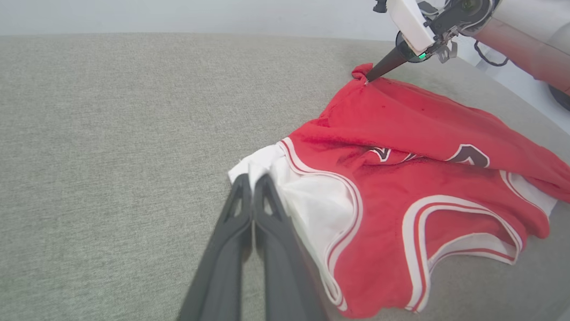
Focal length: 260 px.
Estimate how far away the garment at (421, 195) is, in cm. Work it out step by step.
Actual size ≈ 21.1 cm
Opposite edges: (338, 92), (468, 254)
Size in the image = √((468 - 338)² + (254 - 92)²) = 208 px
Depth = focal length × actual size / size in the image = 260 × 21.1 / 208 = 26.4 cm
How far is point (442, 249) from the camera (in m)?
0.216
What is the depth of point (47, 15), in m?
0.482
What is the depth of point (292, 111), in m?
0.292
